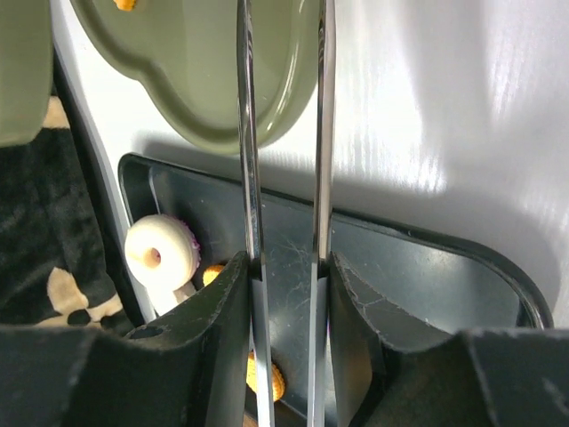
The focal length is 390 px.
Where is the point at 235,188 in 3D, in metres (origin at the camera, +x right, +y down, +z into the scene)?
(-0.034, -0.018, 0.271)

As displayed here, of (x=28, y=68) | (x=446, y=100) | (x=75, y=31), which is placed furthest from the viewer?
(x=75, y=31)

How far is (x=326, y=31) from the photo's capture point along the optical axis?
0.127 m

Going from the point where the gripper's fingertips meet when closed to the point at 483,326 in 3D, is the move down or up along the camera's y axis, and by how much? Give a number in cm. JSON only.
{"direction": "down", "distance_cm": 3.9}

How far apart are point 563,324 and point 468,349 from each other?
17.0 cm

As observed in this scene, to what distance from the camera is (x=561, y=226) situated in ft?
0.485

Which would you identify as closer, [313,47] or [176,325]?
[176,325]

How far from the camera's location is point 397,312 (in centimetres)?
8.7

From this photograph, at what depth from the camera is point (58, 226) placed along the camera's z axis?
16.06 inches

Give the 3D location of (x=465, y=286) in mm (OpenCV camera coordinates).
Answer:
(90, 36, 187)

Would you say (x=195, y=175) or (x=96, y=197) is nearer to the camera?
(x=195, y=175)

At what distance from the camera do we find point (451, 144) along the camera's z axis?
166 mm

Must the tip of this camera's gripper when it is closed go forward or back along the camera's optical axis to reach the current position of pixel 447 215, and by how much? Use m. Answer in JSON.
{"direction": "forward", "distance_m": 0.029}

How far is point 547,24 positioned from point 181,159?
257 mm

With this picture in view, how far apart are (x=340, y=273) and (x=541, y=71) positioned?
0.104m

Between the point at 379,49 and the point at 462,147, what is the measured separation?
2.25 inches

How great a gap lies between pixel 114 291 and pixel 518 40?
18.44 inches

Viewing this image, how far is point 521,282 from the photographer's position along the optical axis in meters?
0.145

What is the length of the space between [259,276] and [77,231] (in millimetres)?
358

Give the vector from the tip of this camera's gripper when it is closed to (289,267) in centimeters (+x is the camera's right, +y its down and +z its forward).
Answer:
(0.1, 2.1, 12.5)

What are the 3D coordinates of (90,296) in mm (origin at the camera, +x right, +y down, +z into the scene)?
(-223, 96, 445)

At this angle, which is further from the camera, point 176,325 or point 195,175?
point 195,175

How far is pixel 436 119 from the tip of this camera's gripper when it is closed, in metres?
0.088

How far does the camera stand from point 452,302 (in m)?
0.195

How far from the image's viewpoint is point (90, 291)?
44.1 centimetres

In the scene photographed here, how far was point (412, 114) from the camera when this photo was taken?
6.77 inches

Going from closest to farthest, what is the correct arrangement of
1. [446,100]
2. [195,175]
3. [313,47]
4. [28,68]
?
[28,68] < [446,100] < [313,47] < [195,175]
